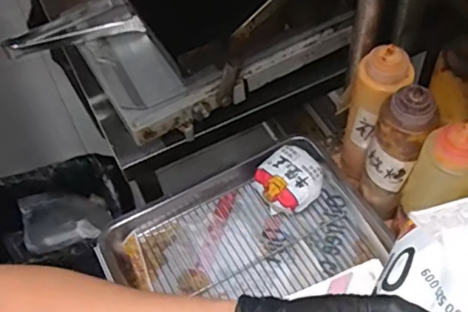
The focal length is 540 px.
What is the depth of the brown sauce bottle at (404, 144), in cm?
76.2
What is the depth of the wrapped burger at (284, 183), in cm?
87.3
